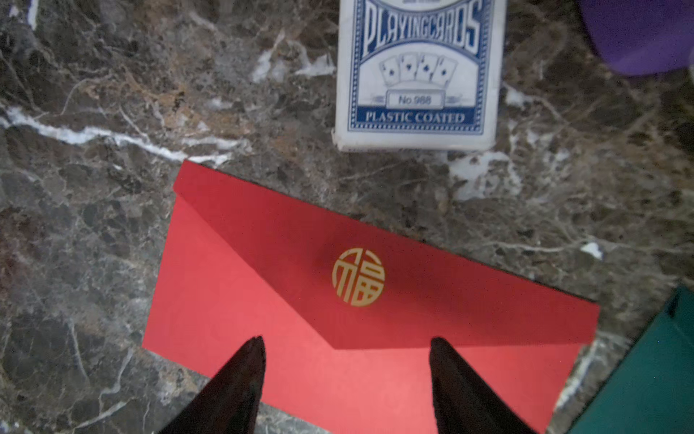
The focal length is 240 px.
Distance from the fingertips to the red envelope at (348, 294): 2.8 centimeters.
